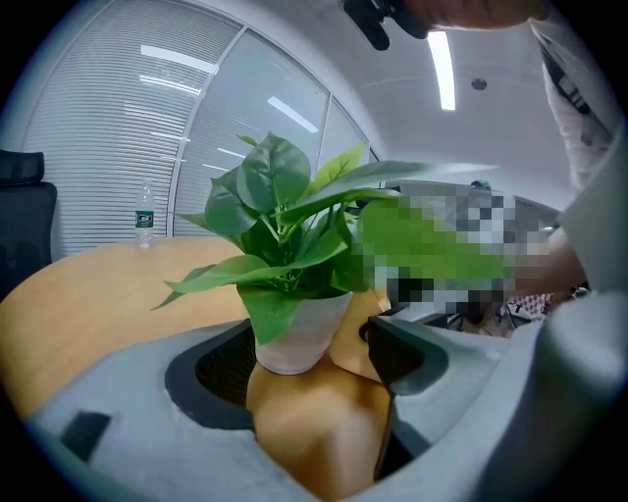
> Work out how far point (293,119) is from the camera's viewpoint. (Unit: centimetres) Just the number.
102.3
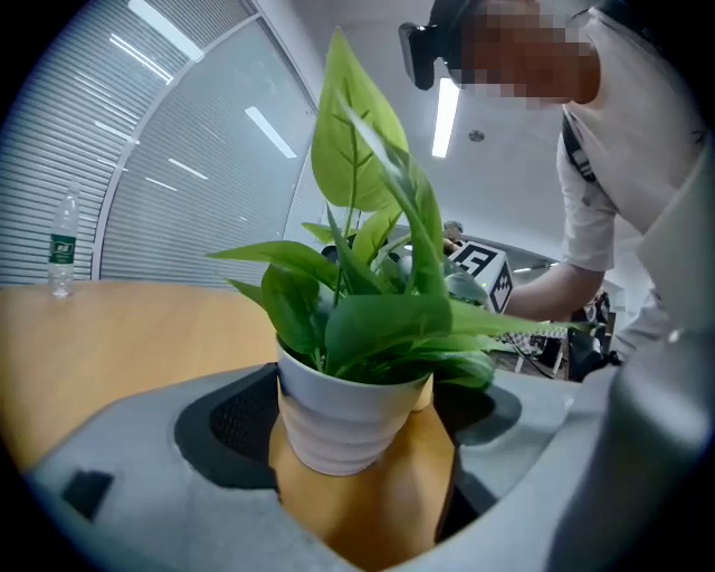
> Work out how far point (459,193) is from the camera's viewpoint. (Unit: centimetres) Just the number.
272.5
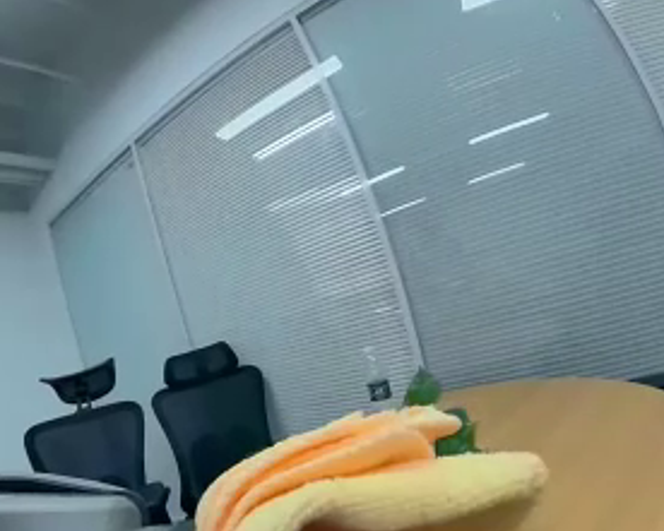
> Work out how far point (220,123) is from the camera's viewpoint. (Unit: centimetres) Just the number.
173.9
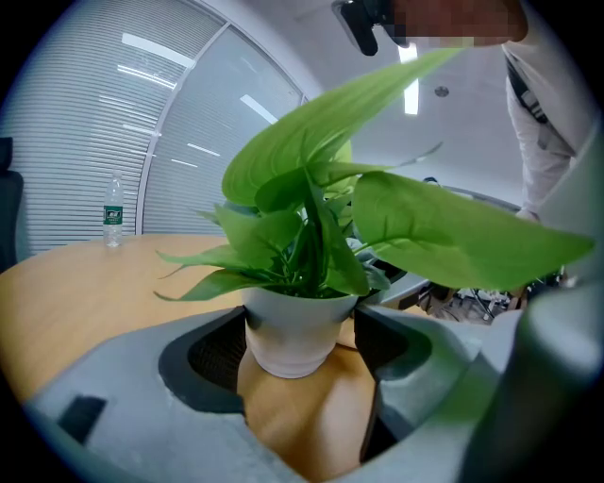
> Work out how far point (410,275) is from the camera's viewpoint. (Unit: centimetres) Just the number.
13.3
